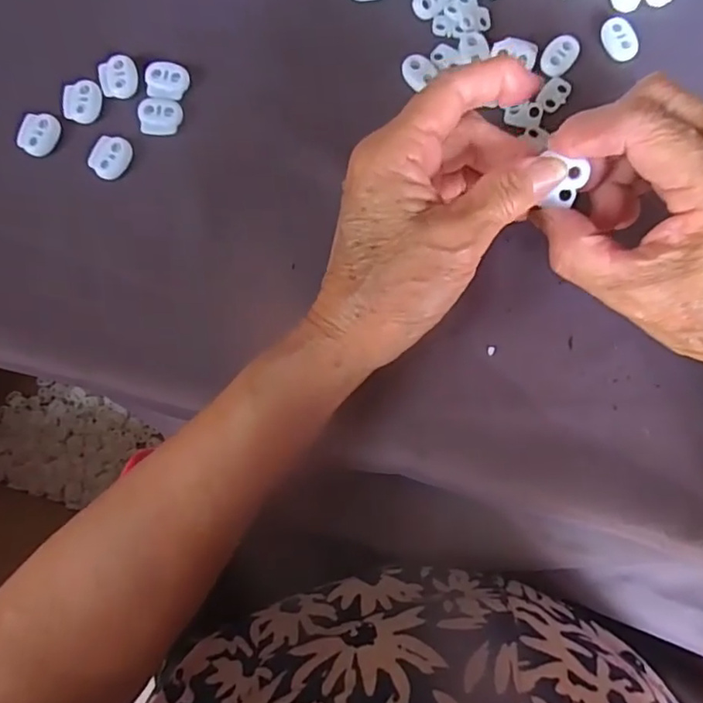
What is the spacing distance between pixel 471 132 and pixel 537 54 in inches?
3.62

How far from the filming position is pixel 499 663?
0.27 metres

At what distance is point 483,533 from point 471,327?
0.13m

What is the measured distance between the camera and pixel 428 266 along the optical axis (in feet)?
0.74

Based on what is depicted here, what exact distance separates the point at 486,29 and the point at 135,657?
34.2 cm

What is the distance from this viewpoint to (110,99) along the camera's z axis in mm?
308

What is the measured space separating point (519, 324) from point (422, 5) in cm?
17.4

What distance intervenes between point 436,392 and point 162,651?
0.17m

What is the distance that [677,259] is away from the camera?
221 mm

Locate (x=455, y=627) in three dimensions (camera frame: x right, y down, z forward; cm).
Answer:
(5.1, 13.6, 29.0)

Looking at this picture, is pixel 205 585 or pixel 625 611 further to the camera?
pixel 625 611

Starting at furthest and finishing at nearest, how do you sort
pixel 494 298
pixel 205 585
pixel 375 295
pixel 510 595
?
pixel 510 595 → pixel 494 298 → pixel 205 585 → pixel 375 295

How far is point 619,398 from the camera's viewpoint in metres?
0.28

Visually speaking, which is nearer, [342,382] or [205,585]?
[342,382]

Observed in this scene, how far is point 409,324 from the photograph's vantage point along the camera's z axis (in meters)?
0.23

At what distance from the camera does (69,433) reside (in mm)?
806

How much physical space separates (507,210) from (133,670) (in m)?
0.25

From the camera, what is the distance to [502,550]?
13.26 inches

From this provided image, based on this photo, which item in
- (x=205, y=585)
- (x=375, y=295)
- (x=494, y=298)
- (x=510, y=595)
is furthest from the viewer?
(x=510, y=595)

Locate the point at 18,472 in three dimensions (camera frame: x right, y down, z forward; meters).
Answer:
(-0.455, 0.166, 0.804)

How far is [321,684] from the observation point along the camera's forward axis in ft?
0.92

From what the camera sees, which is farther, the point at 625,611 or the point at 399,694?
the point at 625,611

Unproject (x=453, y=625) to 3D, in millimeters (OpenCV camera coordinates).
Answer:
(51, 136, 291)
